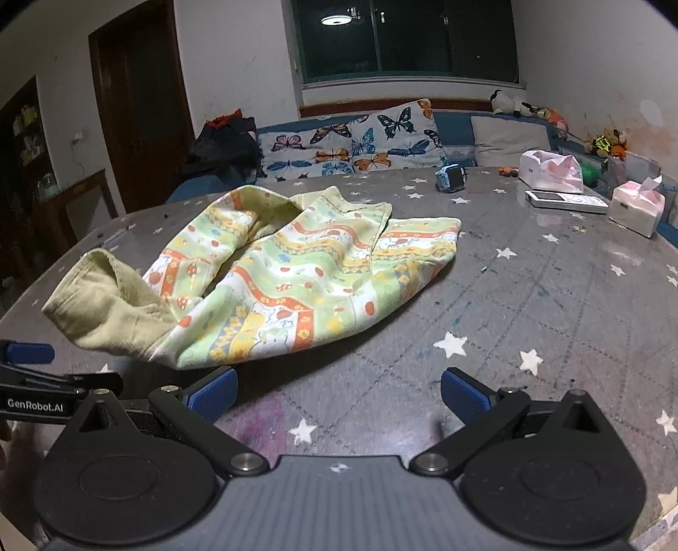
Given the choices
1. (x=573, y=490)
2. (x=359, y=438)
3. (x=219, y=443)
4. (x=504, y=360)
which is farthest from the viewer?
(x=504, y=360)

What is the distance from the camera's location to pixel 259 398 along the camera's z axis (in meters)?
0.193

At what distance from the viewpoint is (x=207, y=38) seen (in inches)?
59.99

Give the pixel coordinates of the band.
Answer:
(106,309)

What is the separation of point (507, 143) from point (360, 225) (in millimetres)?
1960

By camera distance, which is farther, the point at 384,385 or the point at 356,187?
the point at 356,187

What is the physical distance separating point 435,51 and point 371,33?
1.976 ft

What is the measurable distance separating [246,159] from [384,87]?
4.434ft

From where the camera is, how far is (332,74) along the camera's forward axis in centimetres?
229.9

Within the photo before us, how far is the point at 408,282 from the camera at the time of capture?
0.787ft

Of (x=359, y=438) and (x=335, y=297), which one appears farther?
(x=335, y=297)

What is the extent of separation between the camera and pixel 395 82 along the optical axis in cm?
215.8

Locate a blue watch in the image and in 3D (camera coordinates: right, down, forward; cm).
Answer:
(451, 178), at (18.0, -18.5, 46.3)

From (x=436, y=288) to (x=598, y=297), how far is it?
166 millimetres

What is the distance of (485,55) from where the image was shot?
2.087m

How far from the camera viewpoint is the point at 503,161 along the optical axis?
5.642ft

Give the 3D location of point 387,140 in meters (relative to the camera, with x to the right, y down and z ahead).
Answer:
(0.296, -0.945, 1.781)

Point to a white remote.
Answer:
[565,201]

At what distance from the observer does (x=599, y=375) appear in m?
0.160

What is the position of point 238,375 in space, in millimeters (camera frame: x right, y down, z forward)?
(-72, 58, 211)
